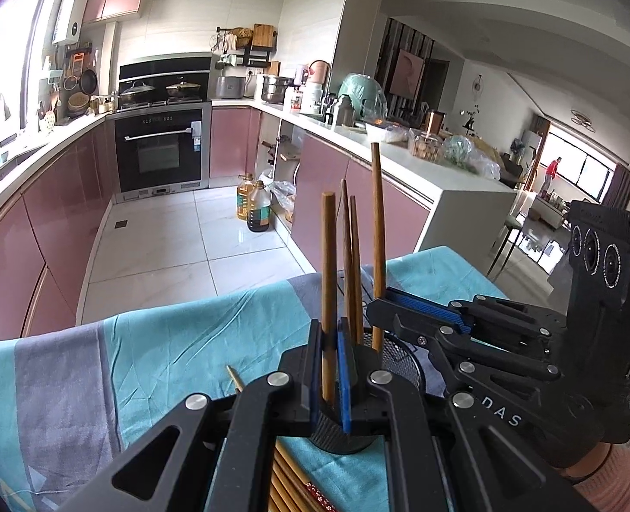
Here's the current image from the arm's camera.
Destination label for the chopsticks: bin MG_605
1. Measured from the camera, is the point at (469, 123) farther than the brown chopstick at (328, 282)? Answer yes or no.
Yes
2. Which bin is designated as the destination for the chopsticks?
Bin MG_605
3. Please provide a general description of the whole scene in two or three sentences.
A black gripper is positioned over a surface covered with a turquoise and grey cloth, where wooden sticks stand in a dark mesh holder and others lie loose. Behind it is a kitchen with glossy pink cabinets, white countertops, a built-in oven and a pale tiled floor. A further living area with a large window is visible on the right.
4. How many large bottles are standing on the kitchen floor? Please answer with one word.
Two
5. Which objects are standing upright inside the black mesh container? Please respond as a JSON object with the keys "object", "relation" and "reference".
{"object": "chopsticks", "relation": "in", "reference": "black mesh container"}
